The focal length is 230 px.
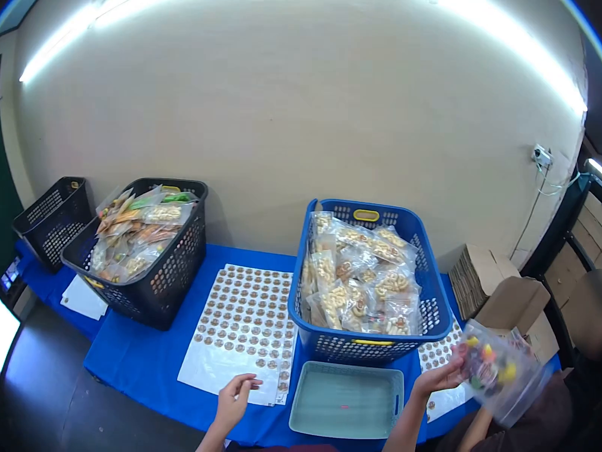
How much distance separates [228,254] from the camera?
3.515ft

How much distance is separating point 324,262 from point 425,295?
0.35 meters

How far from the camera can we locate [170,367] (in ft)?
1.84

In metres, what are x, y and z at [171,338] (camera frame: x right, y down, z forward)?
(-0.473, 0.416, 0.677)

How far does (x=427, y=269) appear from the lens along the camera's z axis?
68.4cm

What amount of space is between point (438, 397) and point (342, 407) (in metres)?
0.36

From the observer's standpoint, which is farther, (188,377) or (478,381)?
(188,377)

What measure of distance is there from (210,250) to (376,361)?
898mm

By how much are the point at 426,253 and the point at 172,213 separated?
2.970 feet

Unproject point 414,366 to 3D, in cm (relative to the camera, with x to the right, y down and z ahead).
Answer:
(40.7, 49.0, 63.0)

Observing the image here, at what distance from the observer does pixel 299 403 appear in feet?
1.74

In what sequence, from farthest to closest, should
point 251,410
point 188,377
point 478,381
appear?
1. point 188,377
2. point 251,410
3. point 478,381

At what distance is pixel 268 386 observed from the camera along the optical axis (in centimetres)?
58.1

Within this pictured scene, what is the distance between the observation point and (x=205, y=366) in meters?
0.59

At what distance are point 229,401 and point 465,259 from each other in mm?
1120

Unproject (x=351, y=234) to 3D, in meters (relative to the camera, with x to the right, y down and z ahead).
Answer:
(0.177, 0.031, 0.801)

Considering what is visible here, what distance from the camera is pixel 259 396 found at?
544mm

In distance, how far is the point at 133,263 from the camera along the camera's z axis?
0.60m

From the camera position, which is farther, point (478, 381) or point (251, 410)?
point (251, 410)

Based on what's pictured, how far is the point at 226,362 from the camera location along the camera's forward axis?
63.0 cm

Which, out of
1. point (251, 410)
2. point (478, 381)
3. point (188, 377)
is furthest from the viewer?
point (188, 377)

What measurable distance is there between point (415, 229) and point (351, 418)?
27.98 inches
